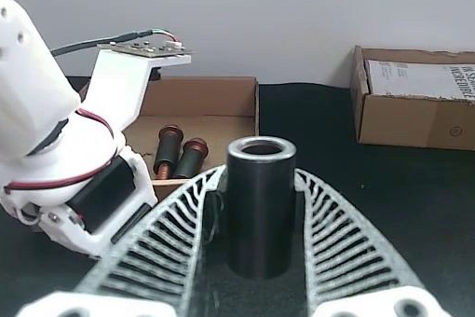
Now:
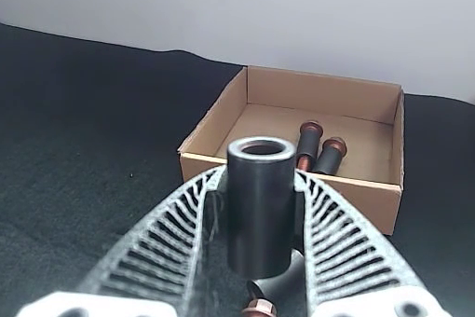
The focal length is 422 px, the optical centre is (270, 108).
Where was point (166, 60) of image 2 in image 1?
hidden
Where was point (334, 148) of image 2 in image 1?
[195, 150]
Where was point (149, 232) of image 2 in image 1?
on the gripper
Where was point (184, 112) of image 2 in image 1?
hidden
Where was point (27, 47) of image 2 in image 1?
out of view
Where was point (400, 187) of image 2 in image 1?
hidden
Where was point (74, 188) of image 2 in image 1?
out of view
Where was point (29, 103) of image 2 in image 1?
out of view
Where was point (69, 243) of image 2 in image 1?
out of view
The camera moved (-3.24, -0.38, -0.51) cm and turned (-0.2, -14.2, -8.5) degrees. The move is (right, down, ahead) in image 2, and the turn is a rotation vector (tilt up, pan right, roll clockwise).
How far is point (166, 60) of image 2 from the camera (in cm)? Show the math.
Match in image 1: hidden, so can't triangulate
Depth by eye ≈ 53.9 cm
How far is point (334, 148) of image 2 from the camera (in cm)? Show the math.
Match in image 1: (195, 150)
Lens distortion: small
Corrected for the turn = (195, 150) rotated by (0.2, 14.2, 8.5) degrees = (295, 144)
Disparity in x = 295 - 334 = -39 px
Pixels from centre = 295 - 270 = 25 px
Depth = (focal length * move right - pixels from centre * move ahead) / disparity = (422 * (-3.24) - 25 * (-0.51)) / (-39) = (-1367.28 - (-12.75)) / (-39) = -1354.53 / (-39) = 34.7 cm
